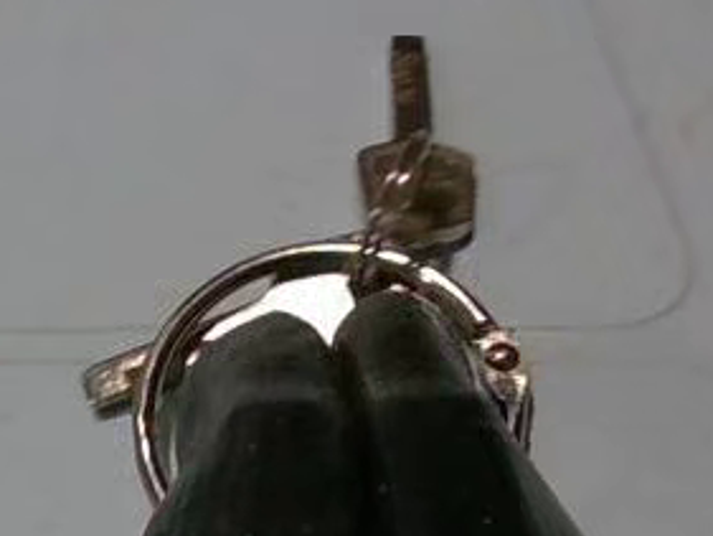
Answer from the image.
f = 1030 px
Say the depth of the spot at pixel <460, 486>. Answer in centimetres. The range from the camera to the spot at pixel <460, 486> is 6.8 centimetres.
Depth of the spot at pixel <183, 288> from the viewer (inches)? The camera is separated from the spot at pixel <183, 288> by 5.0 inches.
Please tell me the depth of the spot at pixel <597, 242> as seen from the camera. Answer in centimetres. Seen from the camera, the spot at pixel <597, 242> lies at a depth of 12.6 centimetres.
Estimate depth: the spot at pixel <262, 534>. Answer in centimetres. Seen from the camera, the spot at pixel <262, 534> lies at a depth of 6.3 centimetres.
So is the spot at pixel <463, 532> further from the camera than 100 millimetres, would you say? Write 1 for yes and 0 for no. 0
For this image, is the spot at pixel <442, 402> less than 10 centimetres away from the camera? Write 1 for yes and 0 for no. 1
